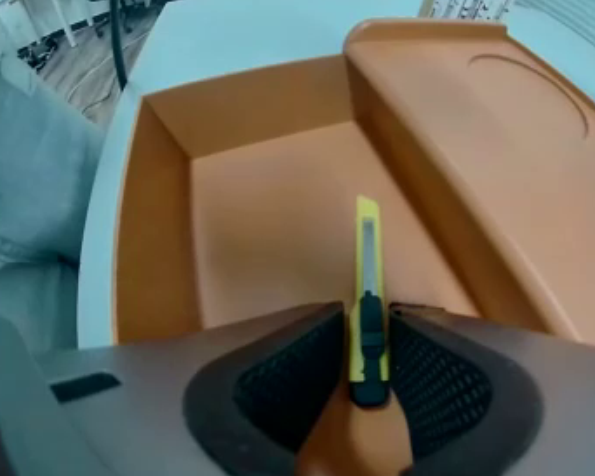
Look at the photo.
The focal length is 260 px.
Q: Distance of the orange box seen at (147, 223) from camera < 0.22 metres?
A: Yes.
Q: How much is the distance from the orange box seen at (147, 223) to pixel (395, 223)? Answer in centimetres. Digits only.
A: 12.3
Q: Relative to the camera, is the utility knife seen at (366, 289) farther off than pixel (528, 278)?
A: Yes.
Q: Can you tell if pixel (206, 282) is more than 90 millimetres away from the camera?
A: Yes.
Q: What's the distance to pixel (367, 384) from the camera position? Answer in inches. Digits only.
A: 4.5
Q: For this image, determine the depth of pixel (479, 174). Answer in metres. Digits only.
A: 0.083
